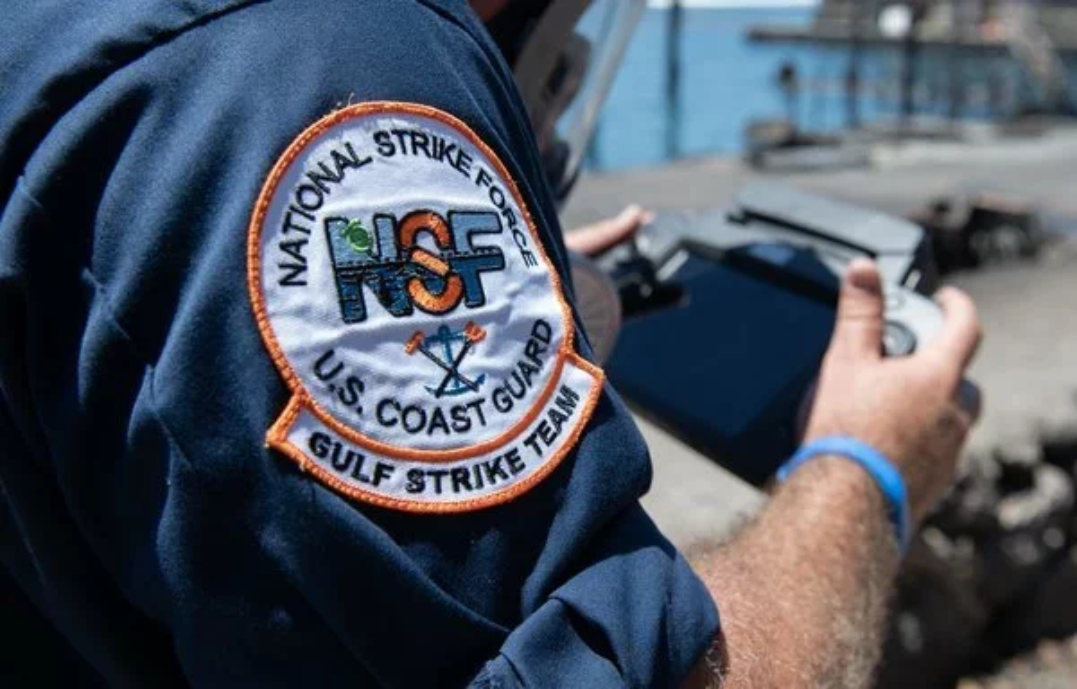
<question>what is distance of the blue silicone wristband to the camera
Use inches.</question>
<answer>36.9 inches</answer>
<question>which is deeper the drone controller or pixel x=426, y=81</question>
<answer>the drone controller</answer>
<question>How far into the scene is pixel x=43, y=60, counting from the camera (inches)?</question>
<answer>26.7 inches</answer>
